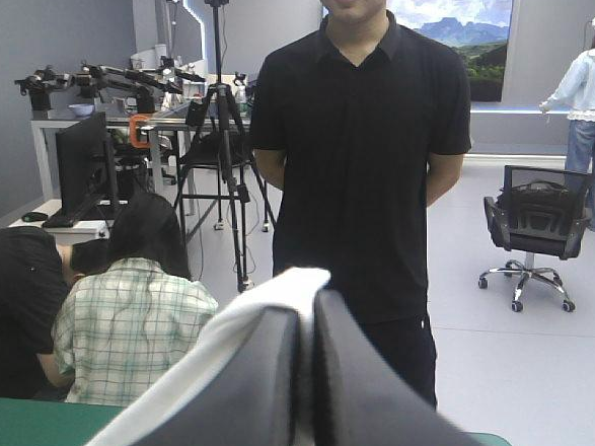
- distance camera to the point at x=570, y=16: 458.5 cm
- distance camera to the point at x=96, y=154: 245.0 cm
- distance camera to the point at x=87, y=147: 233.4 cm
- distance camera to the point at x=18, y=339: 116.5 cm
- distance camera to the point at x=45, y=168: 300.4 cm
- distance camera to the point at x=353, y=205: 106.8 cm
